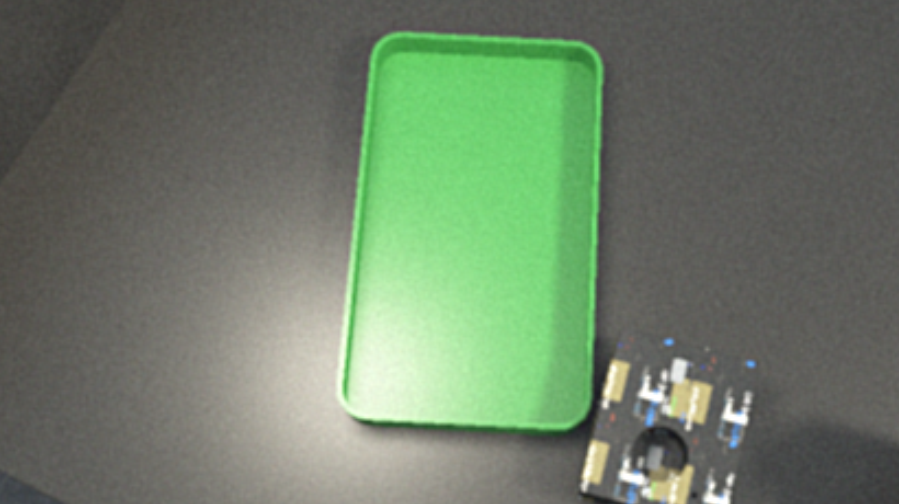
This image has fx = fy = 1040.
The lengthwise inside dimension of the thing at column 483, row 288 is 28 cm.
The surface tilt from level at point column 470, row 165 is 0°.
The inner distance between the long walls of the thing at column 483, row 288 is 16 cm.
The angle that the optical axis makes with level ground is 69°.
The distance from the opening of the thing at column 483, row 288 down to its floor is 2 cm.
